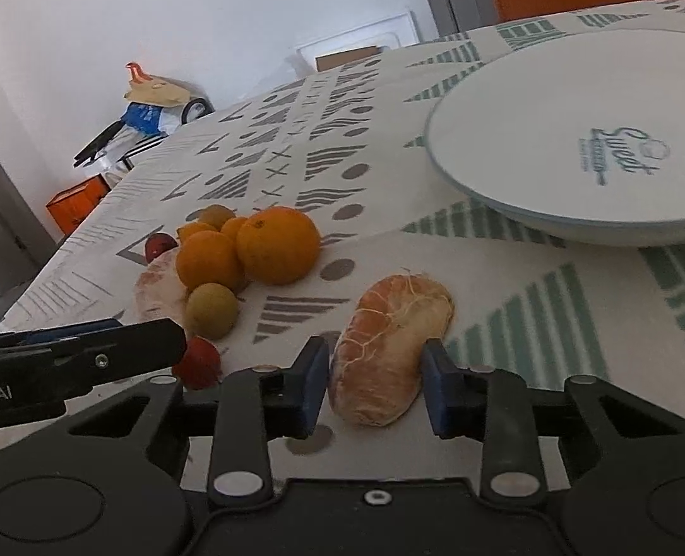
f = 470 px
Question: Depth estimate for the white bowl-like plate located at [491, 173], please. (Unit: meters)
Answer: 0.221 m

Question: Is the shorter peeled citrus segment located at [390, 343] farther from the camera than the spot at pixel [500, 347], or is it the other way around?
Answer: the spot at pixel [500, 347]

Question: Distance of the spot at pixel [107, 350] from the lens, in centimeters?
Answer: 14.2 cm

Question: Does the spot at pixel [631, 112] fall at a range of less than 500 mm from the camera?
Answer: yep

